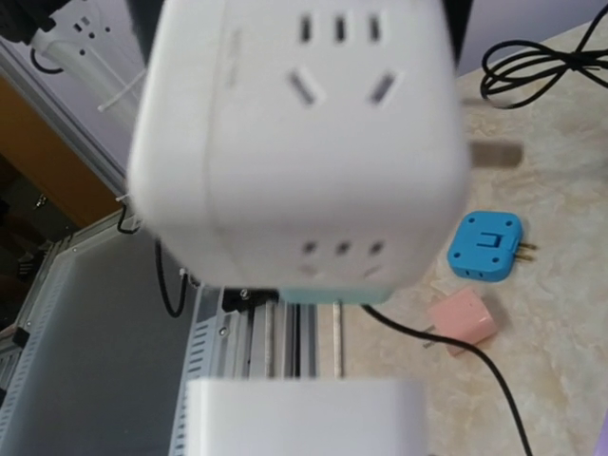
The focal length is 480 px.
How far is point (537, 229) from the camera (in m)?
0.40
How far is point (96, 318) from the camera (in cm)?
67.5
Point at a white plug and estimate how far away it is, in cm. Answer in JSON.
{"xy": [300, 165], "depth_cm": 7.4}
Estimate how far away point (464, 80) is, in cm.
61.1
